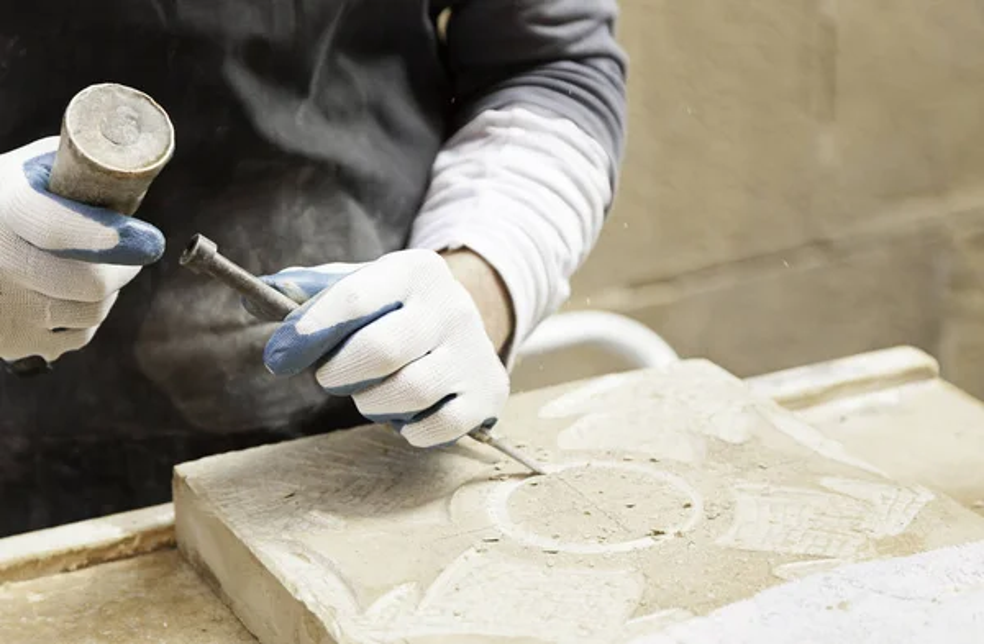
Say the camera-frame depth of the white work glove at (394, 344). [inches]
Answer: The white work glove at (394, 344) sits about 39 inches away.
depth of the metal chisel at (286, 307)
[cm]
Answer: It's about 98 centimeters away.
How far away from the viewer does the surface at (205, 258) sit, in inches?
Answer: About 37 inches from the camera.
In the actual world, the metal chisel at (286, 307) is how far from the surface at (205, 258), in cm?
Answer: Close to 5 centimeters.
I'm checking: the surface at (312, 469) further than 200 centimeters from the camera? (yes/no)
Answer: no
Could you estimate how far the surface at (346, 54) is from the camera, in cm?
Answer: 114 centimeters or so.
